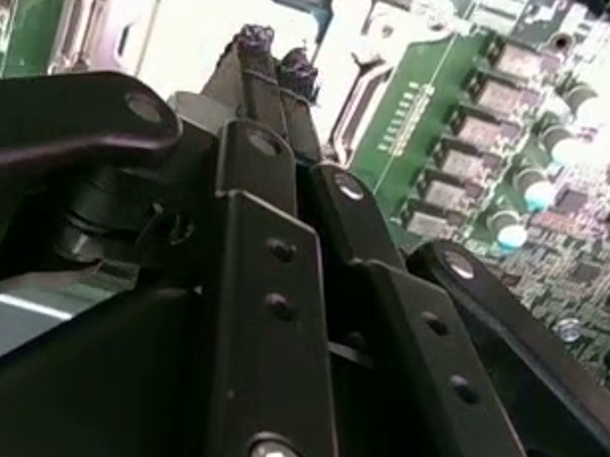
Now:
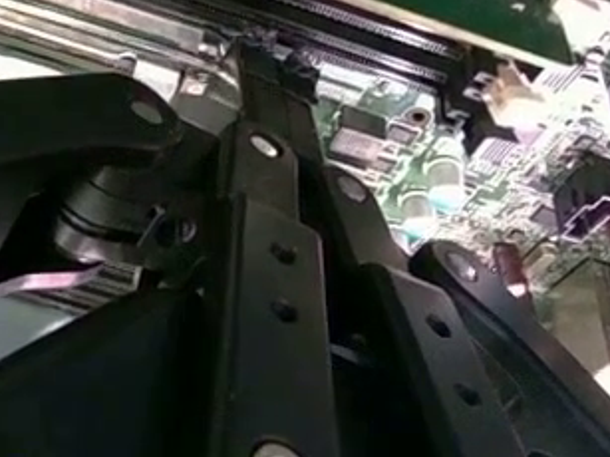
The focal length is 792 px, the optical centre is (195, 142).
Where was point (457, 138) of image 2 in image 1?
[594, 63]
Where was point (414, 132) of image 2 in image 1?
[557, 59]
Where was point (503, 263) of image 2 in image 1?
out of view
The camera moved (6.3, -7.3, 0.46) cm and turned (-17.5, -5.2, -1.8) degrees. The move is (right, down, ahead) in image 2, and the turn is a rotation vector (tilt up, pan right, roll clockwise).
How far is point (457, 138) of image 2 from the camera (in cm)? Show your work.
Same point in image 1: (594, 63)
Lens distortion: small
With the camera's turn undone = (594, 63) rotated by (17.5, 5.2, 1.8) degrees = (734, -193)
Shift in y = -193 − 138 = -331 px
Pixels from centre = -193 − 142 = -335 px
Depth = (focal length × move down − pixels from centre × move ahead) / shift = (792 × (-7.3) − (-335) × 0.46) / (-331) = (-5781.6 − (-154.1)) / (-331) = -5627.5 / (-331) = 17.0 cm
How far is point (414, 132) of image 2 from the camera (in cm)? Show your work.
Same point in image 1: (557, 59)
Lens distortion: small
With the camera's turn undone = (557, 59) rotated by (17.5, 5.2, 1.8) degrees = (691, -199)
Shift in y = -199 − 132 = -331 px
Pixels from centre = -199 − 142 = -341 px
Depth = (focal length × move down − pixels from centre × move ahead) / shift = (792 × (-7.3) − (-341) × 0.46) / (-331) = (-5781.6 − (-156.86)) / (-331) = -5624.74 / (-331) = 17.0 cm
